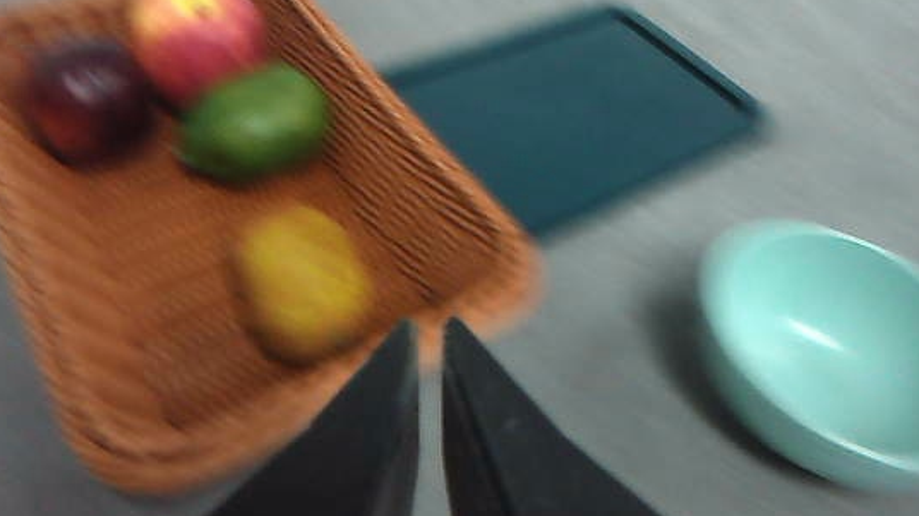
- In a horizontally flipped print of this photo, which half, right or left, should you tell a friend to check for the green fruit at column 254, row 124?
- Right
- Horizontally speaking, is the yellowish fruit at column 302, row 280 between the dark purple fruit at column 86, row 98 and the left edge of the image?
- No
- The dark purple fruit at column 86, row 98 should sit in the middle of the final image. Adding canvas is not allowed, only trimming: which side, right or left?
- Right
